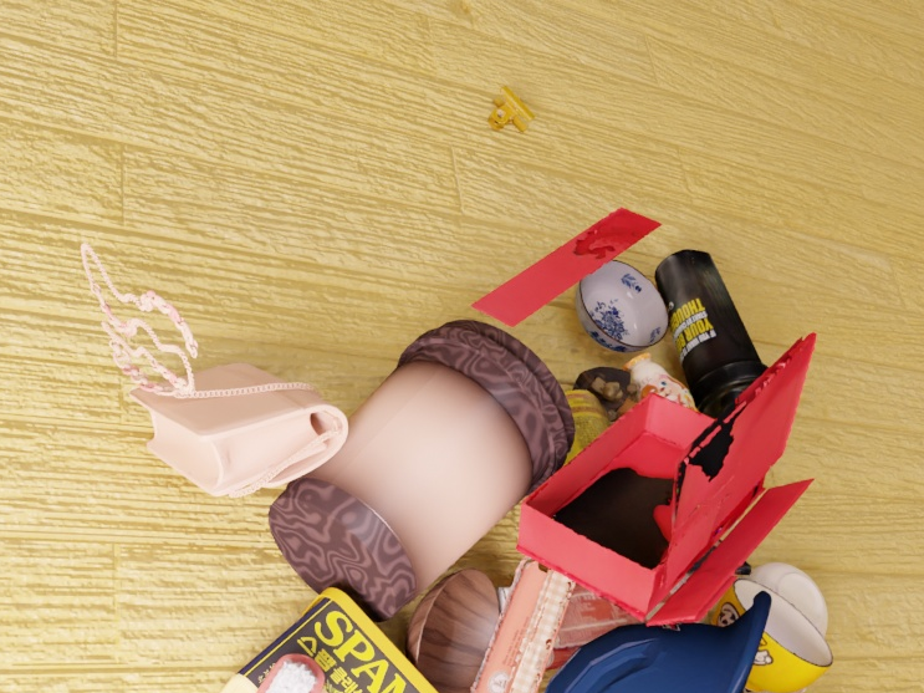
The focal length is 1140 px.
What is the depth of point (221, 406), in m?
0.80
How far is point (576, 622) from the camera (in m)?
1.03
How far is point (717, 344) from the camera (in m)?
1.23
